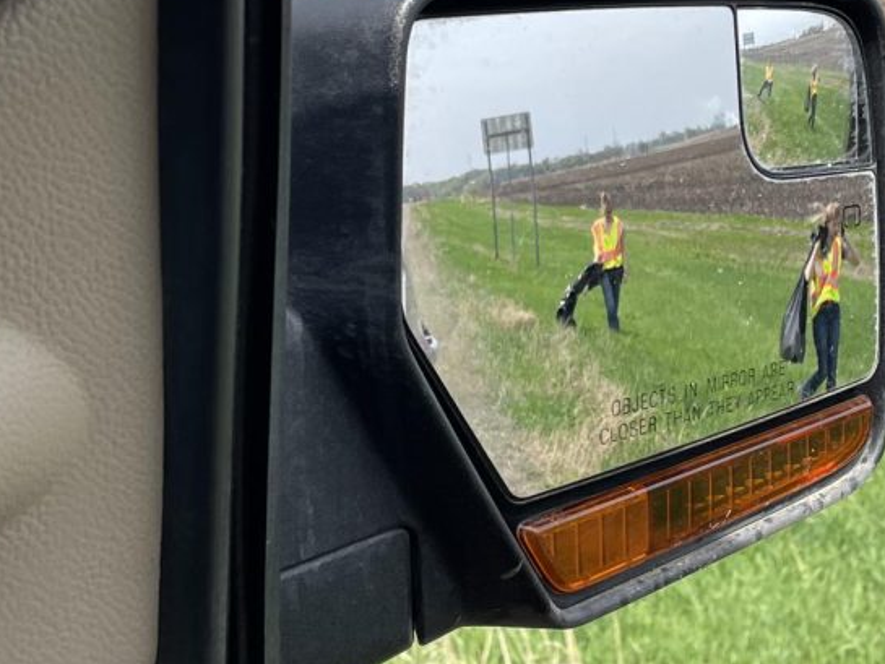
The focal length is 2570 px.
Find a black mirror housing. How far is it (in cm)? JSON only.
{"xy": [385, 401], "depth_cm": 100.5}
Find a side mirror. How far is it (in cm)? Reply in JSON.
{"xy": [570, 291], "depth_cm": 105.2}
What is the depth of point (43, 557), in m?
0.938
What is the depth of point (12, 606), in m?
0.929
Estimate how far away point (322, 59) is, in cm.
102.8
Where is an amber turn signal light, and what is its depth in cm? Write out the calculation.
Position in the image: (690, 497)
Edge pixels: (535, 562), (869, 422)
Size in pixels = √((869 − 535)² + (562 − 422)²) = 362 px
Real size ≈ 15.9 cm
Distance from the camera = focal length × real size / size in pixels = 2570 × 15.9 / 362 = 112.9 cm
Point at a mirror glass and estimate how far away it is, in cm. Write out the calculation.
Position in the image: (616, 241)
Edge pixels: (416, 26), (772, 411)
Size in pixels = √((772 − 416)² + (411 − 26)²) = 524 px
Real size ≈ 22.1 cm
Distance from the camera = focal length × real size / size in pixels = 2570 × 22.1 / 524 = 108.4 cm
